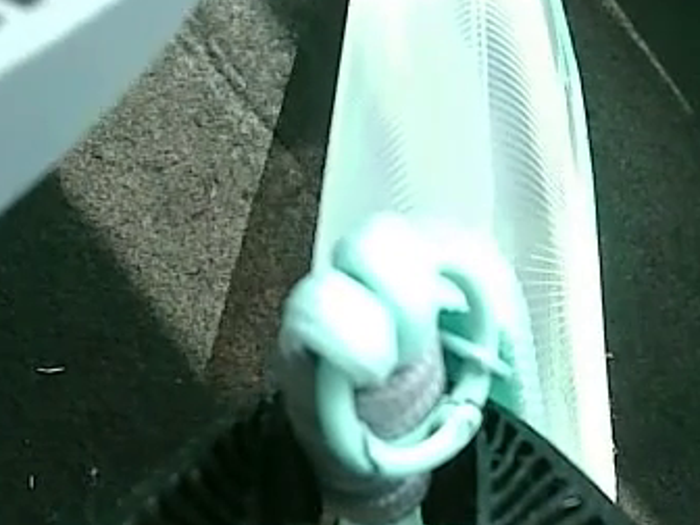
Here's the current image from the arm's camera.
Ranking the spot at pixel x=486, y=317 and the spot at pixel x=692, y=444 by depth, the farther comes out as the spot at pixel x=692, y=444.
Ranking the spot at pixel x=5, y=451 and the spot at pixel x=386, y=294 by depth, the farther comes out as the spot at pixel x=5, y=451.
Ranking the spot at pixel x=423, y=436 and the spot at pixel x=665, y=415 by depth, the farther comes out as the spot at pixel x=665, y=415.
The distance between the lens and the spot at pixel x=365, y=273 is 0.111m.
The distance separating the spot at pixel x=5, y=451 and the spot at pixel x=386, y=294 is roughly 0.218m.
